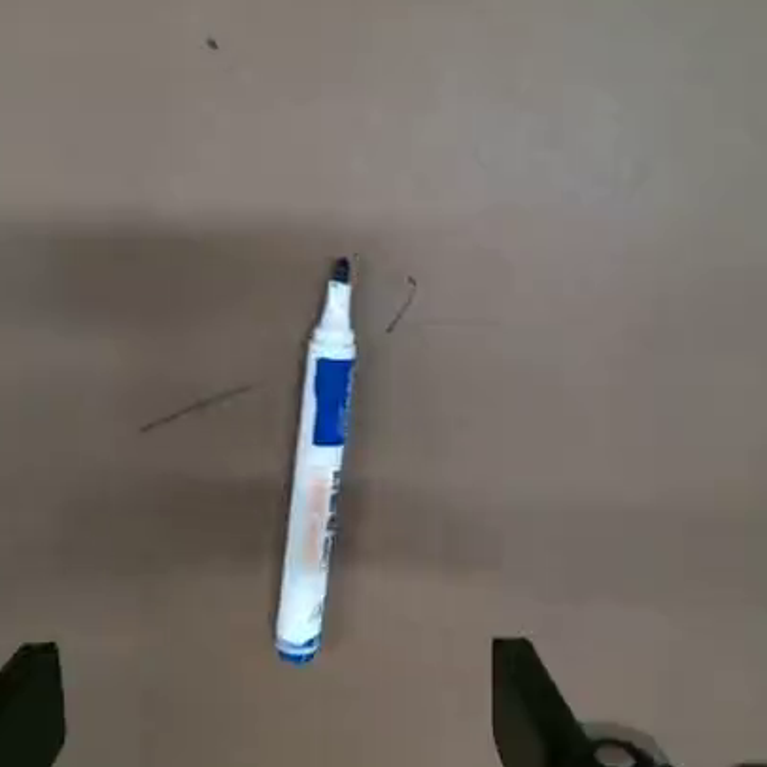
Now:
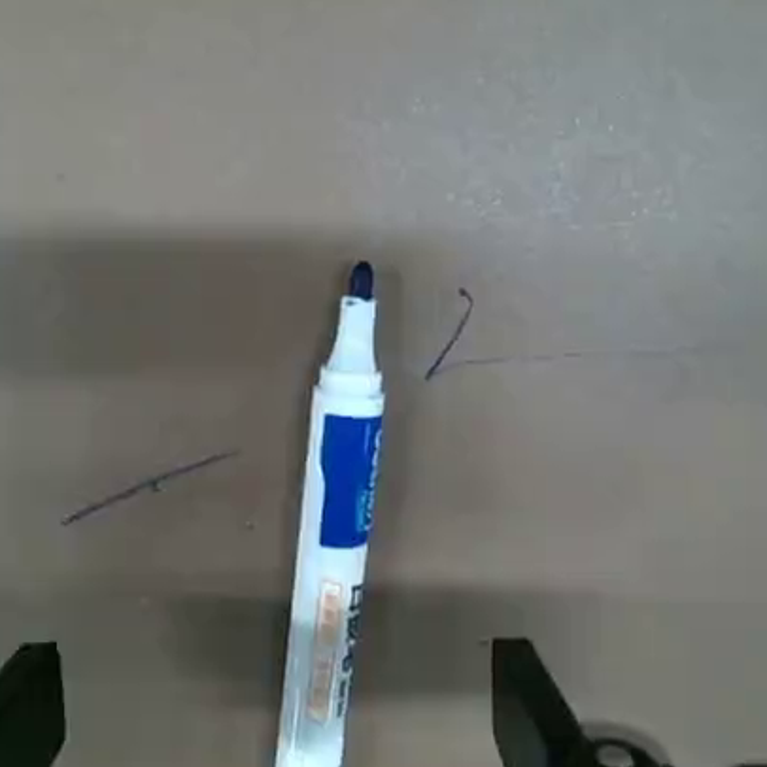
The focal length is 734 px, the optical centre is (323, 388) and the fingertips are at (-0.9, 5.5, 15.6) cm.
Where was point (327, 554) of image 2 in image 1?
[317, 452]
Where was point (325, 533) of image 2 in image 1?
[316, 439]
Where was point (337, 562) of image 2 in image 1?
[323, 457]
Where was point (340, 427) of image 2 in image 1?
[327, 367]
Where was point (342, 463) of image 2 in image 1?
[328, 391]
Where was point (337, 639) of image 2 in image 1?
[322, 509]
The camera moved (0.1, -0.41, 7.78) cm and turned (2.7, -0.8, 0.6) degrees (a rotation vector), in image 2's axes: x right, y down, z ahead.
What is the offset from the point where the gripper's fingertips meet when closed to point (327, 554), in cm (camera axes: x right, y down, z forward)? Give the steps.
Match in image 1: (317, 452)
Lens distortion: small
Without the rotation = (317, 452) rotated by (-2.7, 0.8, -0.6) degrees = (328, 487)
Shift in y = 487 - 554 = -67 px
Pixels from centre = 487 - 388 = 99 px
Depth = (focal length * move down - pixels from centre * move ahead) / shift = (734 * (-0.41) - 99 * 7.78) / (-67) = (-300.94 - 770.22) / (-67) = -1071.16 / (-67) = 16.0 cm
Right of the camera = (x - centre x) * depth / focal length = (327 - 323) * 16.0 / 734 = 0.1 cm
Down from the camera = (y - centre y) * depth / focal length = (554 - 388) * 16.0 / 734 = 3.6 cm
From the fingertips = (right, down, depth) - fingertips = (0.1, 3.6, 16.0) - (-0.9, 5.5, 15.6) = (1.0, -1.9, 0.4) cm
Between the fingers? maybe
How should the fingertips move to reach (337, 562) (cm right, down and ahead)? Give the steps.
Match in image 1: (323, 457)
Lens distortion: small
Without the rotation = (323, 457) rotated by (-2.7, 0.8, -0.6) degrees = (334, 492)
Shift in y = 492 - 562 = -70 px
Pixels from centre = 492 - 388 = 104 px
Depth = (focal length * move down - pixels from centre * move ahead) / shift = (734 * (-0.41) - 104 * 7.78) / (-70) = (-300.94 - 809.12) / (-70) = -1110.06 / (-70) = 15.9 cm
Right of the camera = (x - centre x) * depth / focal length = (337 - 323) * 15.9 / 734 = 0.3 cm
Down from the camera = (y - centre y) * depth / focal length = (562 - 388) * 15.9 / 734 = 3.8 cm
From the fingertips = (right, down, depth) - fingertips = (0.3, 3.8, 15.9) - (-0.9, 5.5, 15.6) = (1.2, -1.7, 0.3) cm
Between the fingers? maybe
